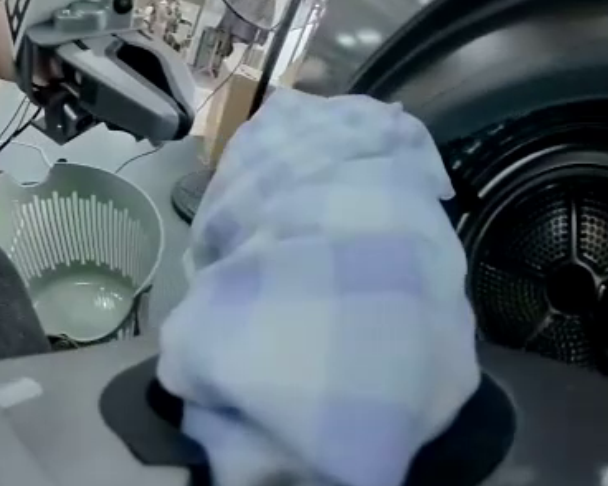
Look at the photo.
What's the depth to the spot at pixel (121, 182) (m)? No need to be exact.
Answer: 0.40
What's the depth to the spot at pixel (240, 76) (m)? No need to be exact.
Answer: 0.84
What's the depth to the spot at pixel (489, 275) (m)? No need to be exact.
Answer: 0.48
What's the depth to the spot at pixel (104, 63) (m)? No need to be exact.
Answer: 0.10
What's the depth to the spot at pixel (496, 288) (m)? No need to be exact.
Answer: 0.47
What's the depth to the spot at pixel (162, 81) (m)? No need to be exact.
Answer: 0.14
